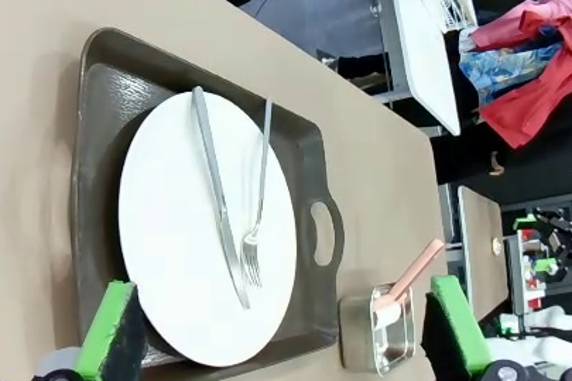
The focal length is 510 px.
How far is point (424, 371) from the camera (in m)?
0.958
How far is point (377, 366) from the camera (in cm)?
63.5
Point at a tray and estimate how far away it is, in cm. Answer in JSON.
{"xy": [109, 100], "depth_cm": 41.2}
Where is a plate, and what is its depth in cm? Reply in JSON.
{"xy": [180, 256], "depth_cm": 42.9}
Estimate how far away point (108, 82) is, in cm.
41.6
